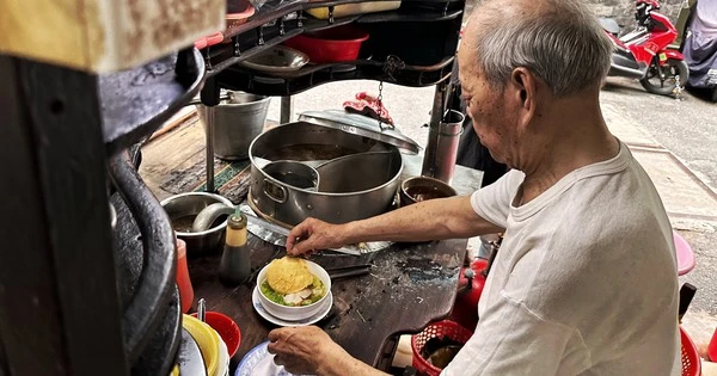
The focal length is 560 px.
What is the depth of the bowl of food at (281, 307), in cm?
199.6
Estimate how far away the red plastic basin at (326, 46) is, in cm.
246.3
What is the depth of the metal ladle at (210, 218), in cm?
218.9
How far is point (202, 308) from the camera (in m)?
1.747
